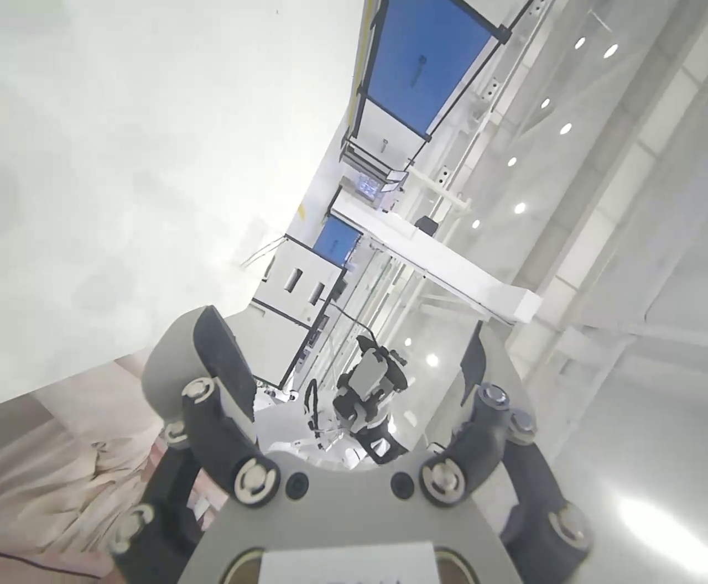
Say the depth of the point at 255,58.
Its depth is about 22.0 cm.

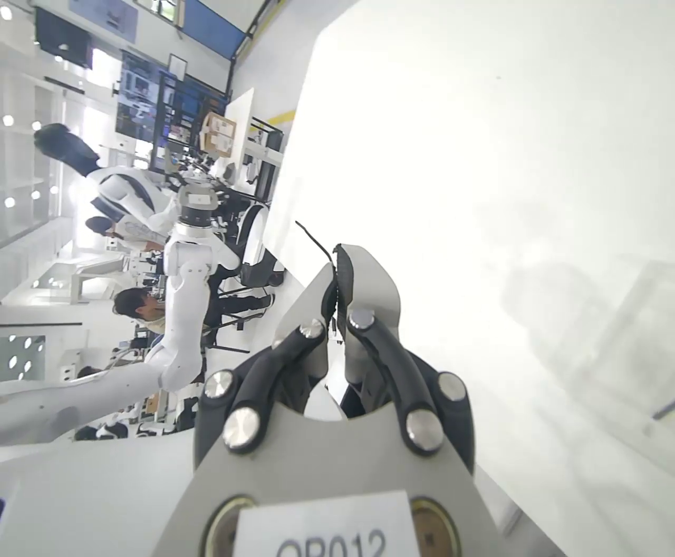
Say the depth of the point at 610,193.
Its depth is about 17.9 cm.

